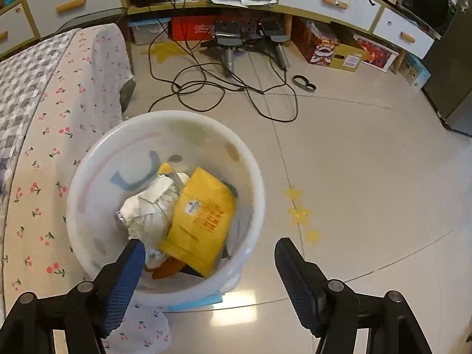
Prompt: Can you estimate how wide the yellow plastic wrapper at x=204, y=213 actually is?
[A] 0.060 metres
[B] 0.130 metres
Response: A

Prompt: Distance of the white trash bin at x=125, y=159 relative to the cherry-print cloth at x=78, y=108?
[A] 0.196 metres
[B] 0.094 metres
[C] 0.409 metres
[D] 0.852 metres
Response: B

